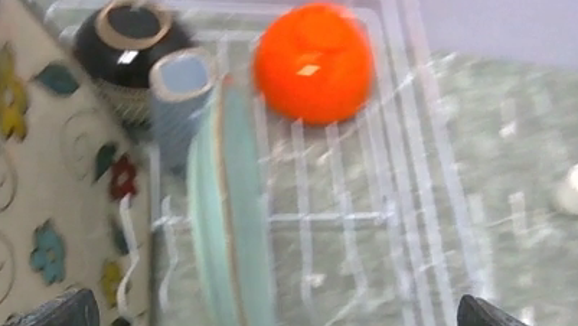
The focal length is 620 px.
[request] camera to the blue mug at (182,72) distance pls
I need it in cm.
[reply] Roughly 43.7 centimeters.
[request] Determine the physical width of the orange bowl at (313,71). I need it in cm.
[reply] 10.0 centimeters, roughly.
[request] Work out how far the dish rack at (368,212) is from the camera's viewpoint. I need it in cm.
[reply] About 53.9 centimeters from the camera.
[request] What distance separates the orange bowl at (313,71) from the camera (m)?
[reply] That's 0.509 meters.
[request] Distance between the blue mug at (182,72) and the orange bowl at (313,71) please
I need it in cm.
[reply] 12.0 centimeters or so.
